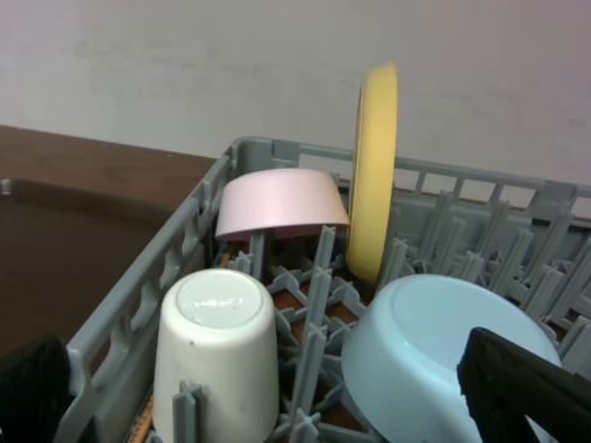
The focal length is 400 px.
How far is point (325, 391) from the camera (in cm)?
27.2
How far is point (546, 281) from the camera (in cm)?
28.1
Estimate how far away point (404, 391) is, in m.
0.199
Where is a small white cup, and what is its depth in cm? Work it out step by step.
Location: (216, 342)
Edge pixels: (156, 356), (276, 356)
Size in pixels = 276 - 156 = 120 px
Actual size: about 6.0 cm
Depth = focal length * actual size / size in pixels = 400 * 6.0 / 120 = 20.0 cm
